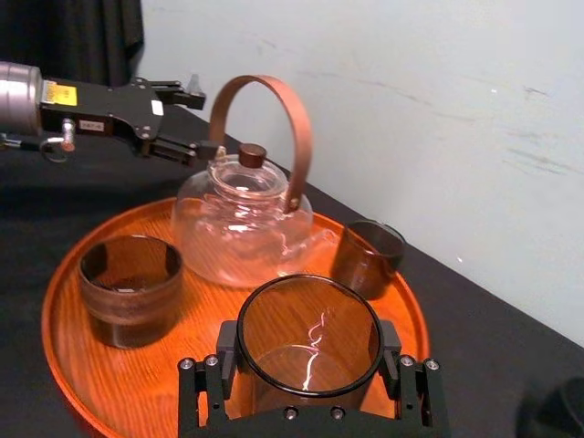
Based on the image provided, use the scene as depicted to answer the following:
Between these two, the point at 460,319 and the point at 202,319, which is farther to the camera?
the point at 460,319

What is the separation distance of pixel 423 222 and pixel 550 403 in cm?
27.9

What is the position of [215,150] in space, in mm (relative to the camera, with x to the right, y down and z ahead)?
(-77, -73, 354)

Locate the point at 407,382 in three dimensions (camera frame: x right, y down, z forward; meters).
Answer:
(0.047, 0.066, 0.148)

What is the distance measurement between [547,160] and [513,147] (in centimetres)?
3.7

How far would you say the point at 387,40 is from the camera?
18.55 inches

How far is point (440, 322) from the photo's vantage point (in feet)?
1.227

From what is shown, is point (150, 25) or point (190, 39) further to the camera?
point (150, 25)

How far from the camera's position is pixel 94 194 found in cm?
44.7

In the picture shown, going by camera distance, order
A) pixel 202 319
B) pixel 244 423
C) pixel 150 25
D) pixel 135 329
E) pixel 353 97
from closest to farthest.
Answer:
pixel 244 423 < pixel 135 329 < pixel 202 319 < pixel 353 97 < pixel 150 25

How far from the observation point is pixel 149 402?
23.5 cm

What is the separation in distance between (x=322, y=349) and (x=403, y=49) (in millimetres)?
411

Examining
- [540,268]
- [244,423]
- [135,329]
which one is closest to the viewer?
[244,423]

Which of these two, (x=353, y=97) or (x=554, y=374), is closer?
(x=554, y=374)

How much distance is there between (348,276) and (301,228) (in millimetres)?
78

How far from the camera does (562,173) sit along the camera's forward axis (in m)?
0.376

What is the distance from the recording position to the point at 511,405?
29.9cm

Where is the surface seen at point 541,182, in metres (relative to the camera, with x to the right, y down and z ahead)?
(0.272, -0.047, 0.391)

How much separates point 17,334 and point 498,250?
49.1 cm

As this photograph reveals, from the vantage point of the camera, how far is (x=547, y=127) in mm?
375

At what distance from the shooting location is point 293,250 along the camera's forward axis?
330 mm

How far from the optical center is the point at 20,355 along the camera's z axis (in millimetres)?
248

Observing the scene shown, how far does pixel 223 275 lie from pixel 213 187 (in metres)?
0.081
